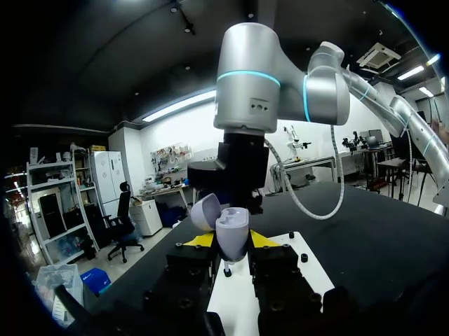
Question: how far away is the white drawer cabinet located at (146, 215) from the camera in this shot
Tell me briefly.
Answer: Close to 2213 mm.

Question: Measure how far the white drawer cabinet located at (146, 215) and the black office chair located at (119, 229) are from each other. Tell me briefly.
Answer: Roughly 639 mm.

